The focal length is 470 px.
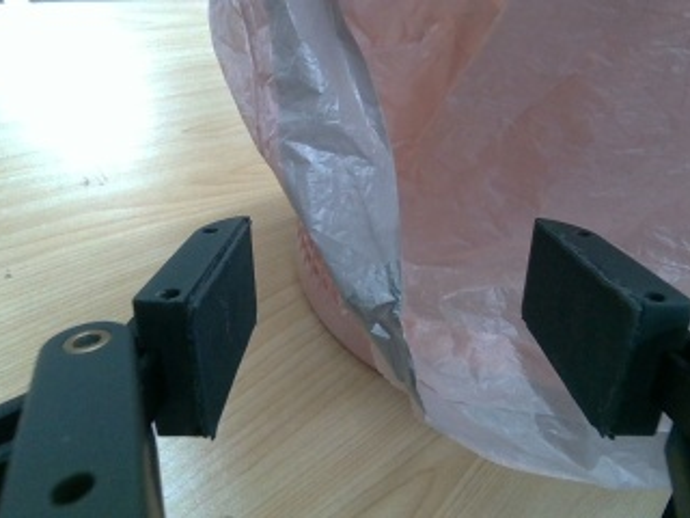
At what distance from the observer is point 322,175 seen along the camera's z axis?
90 millimetres

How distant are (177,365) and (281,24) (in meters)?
0.066

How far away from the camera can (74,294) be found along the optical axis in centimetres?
24.8

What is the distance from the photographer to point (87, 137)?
1.071ft

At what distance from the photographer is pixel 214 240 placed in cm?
9.5

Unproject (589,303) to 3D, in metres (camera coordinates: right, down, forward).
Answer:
(0.044, 0.008, 0.083)

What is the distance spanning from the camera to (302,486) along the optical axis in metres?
0.213

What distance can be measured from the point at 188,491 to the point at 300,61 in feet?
0.609

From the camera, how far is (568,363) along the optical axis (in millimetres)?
90

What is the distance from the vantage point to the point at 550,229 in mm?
97

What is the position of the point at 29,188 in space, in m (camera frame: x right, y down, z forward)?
(-0.189, -0.042, 0.286)

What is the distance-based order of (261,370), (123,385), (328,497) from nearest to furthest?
(123,385) → (328,497) → (261,370)

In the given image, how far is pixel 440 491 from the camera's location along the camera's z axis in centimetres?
22.7

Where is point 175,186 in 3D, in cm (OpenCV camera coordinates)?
(-11.3, -4.8, 31.7)

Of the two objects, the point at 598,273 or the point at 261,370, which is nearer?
the point at 598,273

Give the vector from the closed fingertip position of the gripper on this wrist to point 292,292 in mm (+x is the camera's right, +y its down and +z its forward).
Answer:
(-40, 25, 175)

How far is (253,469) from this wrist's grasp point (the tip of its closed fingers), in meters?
0.154

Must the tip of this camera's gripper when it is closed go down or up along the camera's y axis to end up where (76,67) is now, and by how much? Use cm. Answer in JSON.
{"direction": "up", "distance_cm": 14.6}

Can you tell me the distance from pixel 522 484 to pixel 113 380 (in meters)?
0.238

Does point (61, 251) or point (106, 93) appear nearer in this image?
point (61, 251)

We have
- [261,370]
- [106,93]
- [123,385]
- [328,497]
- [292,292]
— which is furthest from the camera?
[106,93]

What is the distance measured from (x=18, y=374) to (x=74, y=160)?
15.2 centimetres

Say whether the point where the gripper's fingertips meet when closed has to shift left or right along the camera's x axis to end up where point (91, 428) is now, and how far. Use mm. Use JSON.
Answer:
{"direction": "left", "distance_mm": 38}

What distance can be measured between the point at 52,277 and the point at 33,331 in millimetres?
33

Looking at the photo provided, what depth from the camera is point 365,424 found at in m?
0.240

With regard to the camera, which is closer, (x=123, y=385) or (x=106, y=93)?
(x=123, y=385)

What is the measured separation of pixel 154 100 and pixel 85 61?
7.0 centimetres
